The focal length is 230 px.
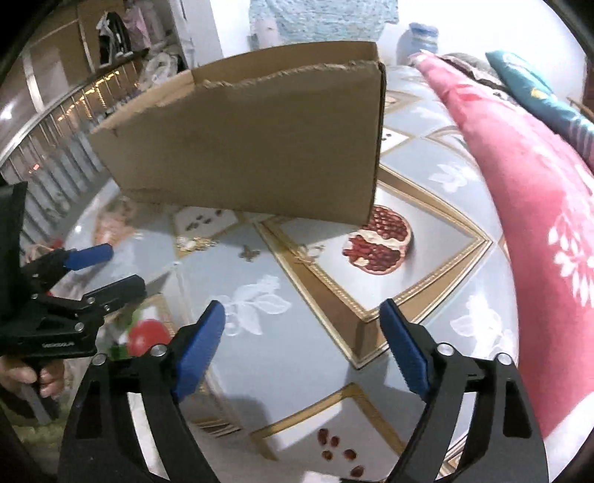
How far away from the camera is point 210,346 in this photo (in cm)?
8.8

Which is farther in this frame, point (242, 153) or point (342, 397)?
point (242, 153)

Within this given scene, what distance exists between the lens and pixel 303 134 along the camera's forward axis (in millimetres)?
115

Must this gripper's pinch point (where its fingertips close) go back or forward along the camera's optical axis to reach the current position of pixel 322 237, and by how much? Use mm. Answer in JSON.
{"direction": "forward", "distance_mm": 34}

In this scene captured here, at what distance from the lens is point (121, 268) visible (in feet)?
0.567

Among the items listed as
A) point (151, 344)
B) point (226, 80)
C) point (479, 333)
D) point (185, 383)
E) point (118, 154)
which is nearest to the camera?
point (185, 383)

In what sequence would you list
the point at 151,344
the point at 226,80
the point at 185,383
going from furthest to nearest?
the point at 226,80 > the point at 151,344 > the point at 185,383

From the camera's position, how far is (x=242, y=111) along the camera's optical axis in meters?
0.109

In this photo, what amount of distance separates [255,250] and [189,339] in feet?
0.312

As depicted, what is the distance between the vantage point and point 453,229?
146mm

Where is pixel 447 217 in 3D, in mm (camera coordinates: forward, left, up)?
(153, -113, 21)

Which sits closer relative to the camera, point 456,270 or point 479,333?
point 479,333

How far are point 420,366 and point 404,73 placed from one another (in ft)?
1.984

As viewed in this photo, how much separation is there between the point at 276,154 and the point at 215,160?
4.9 cm

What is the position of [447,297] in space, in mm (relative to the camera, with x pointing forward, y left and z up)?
(120, -90, -33)

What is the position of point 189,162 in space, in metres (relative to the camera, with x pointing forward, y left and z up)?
(0.154, 0.089, 0.064)

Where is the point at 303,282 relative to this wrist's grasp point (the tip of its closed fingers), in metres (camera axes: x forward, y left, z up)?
(0.016, 0.002, 0.012)

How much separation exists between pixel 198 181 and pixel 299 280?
4.58 inches

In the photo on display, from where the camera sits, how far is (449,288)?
4.84 inches

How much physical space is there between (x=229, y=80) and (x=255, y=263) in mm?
310

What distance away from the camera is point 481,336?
3.92 inches

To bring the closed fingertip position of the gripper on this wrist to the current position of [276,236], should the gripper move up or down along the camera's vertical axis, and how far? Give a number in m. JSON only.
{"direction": "up", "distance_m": 0.043}

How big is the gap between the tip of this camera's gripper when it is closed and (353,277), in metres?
0.037

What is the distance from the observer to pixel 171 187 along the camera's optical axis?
188 millimetres

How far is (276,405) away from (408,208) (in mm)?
166

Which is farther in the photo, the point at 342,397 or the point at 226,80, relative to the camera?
the point at 226,80

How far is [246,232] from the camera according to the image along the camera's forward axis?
0.577 ft
